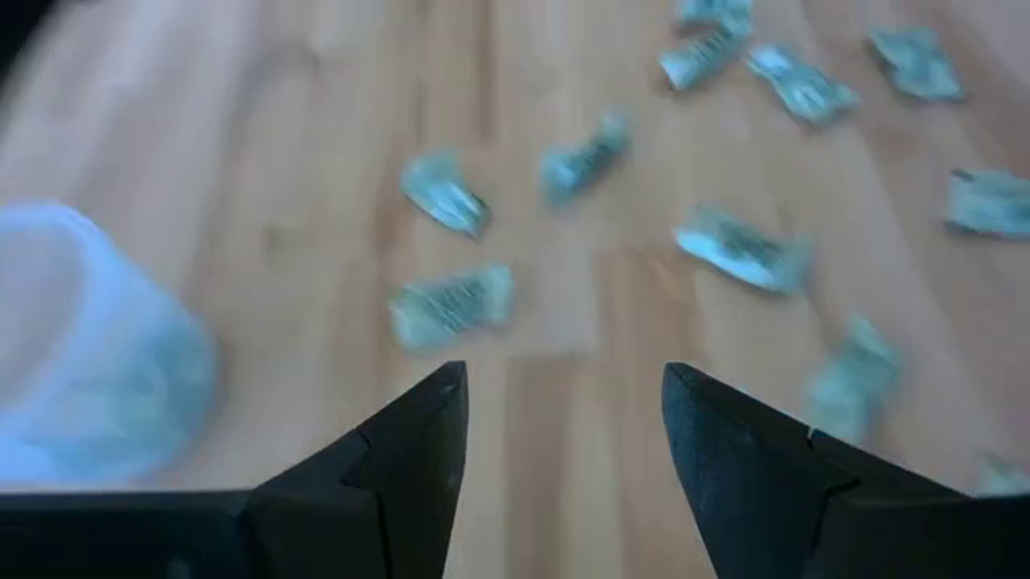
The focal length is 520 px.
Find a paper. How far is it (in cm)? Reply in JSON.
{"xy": [435, 187], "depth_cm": 27.3}
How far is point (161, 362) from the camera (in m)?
0.209
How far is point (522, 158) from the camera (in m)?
0.278
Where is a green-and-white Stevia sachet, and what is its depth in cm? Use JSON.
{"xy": [453, 304], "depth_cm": 24.1}
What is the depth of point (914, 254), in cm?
21.5
